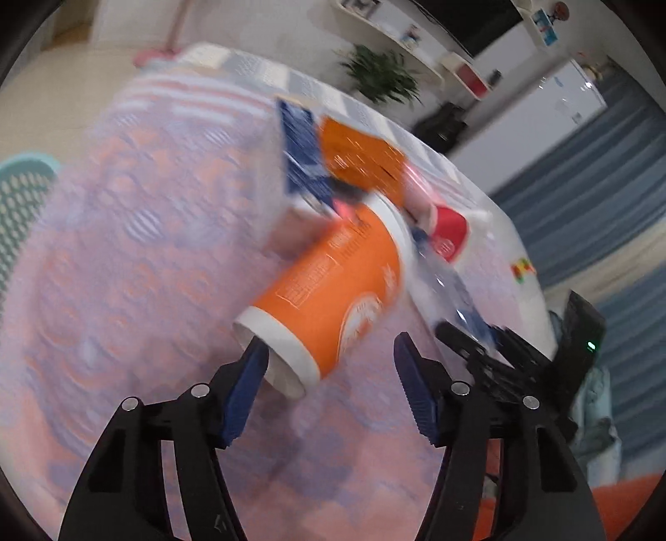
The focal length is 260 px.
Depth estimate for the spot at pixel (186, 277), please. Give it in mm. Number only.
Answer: 127
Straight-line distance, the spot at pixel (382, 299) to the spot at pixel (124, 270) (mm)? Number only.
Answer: 145
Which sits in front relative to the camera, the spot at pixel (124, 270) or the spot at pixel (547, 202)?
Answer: spot at pixel (124, 270)
